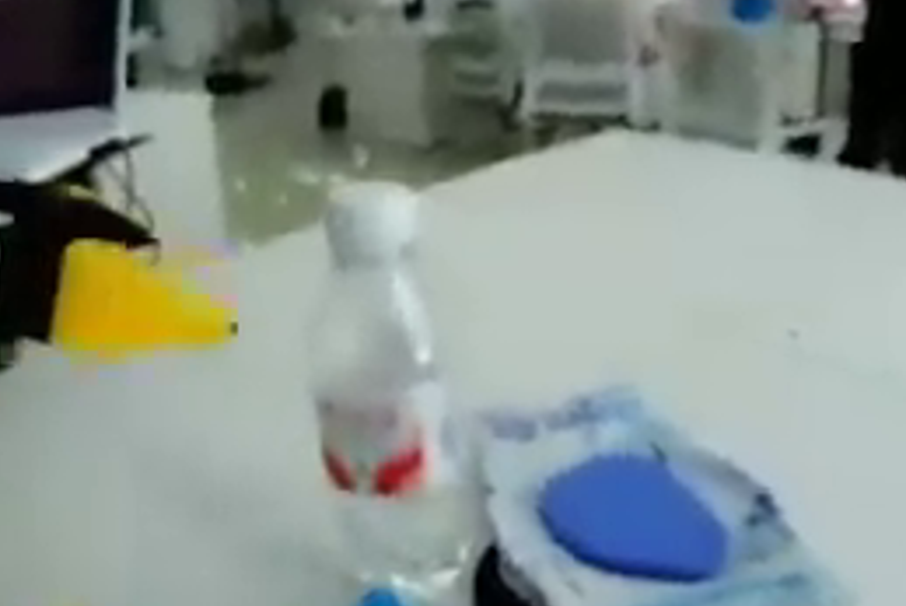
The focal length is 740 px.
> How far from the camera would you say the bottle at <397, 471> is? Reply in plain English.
The camera depth at the bottle at <397, 471> is 27.0 cm.
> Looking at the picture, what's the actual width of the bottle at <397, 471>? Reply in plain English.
The estimated width of the bottle at <397, 471> is 4.8 cm.
